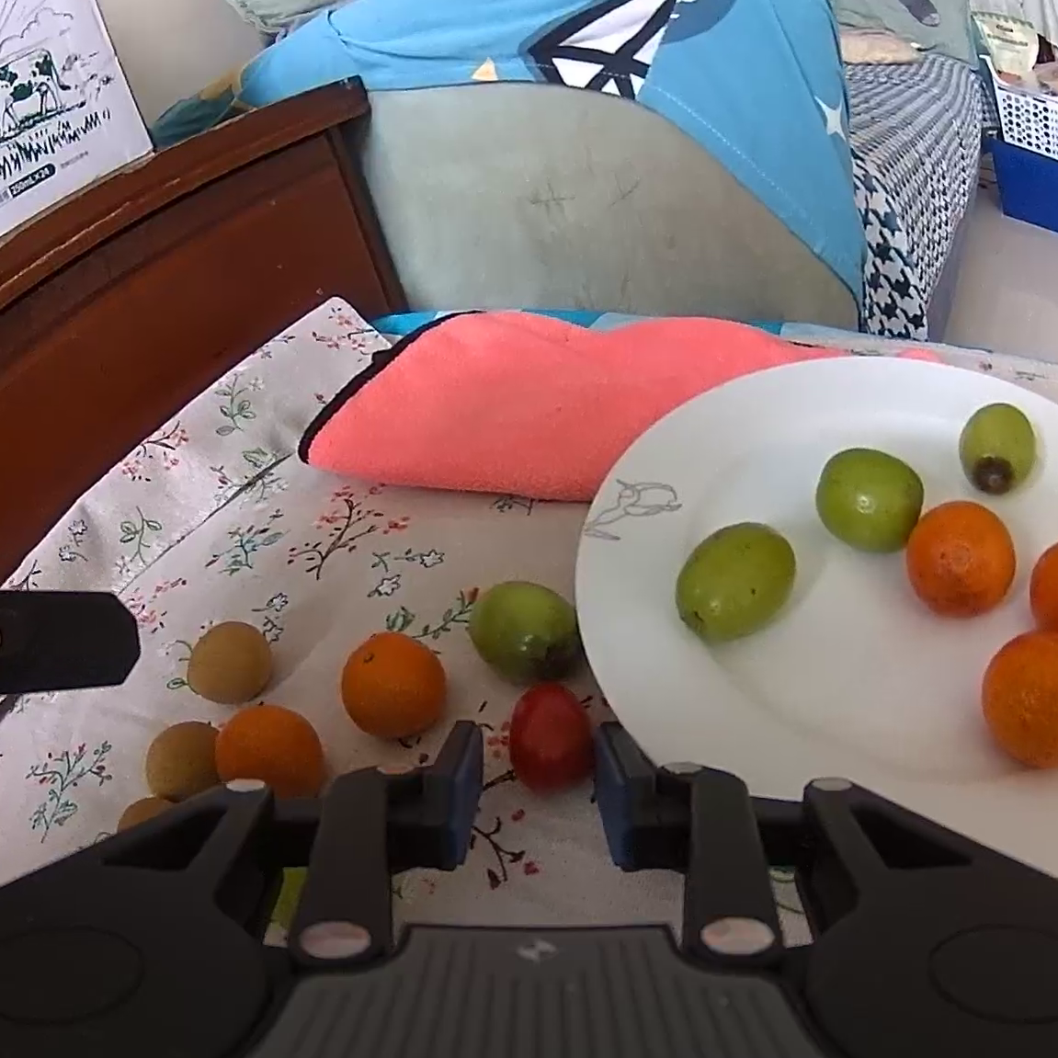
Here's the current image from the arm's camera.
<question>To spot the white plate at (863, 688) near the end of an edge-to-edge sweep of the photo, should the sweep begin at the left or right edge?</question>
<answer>left</answer>
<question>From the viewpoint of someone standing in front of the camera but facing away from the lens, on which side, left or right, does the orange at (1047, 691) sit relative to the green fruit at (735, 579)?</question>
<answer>right</answer>
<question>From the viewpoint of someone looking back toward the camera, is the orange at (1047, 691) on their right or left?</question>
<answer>left</answer>
